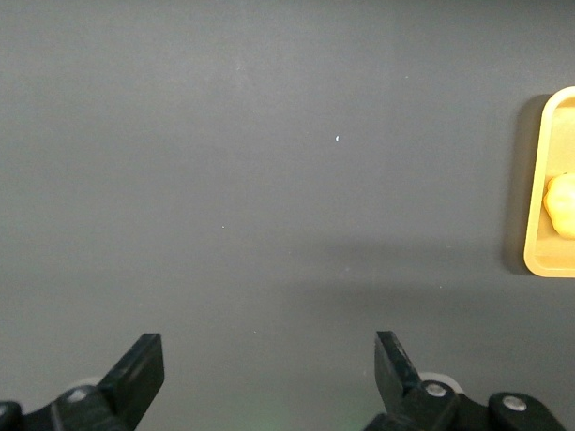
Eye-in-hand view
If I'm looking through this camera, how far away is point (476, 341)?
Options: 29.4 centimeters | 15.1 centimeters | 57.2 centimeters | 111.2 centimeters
57.2 centimeters
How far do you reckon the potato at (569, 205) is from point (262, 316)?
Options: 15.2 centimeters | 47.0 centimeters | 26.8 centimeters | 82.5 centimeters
47.0 centimeters
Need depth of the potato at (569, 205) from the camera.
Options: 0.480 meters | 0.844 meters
0.480 meters
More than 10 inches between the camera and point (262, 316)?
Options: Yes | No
Yes
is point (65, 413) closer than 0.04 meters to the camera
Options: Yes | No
No
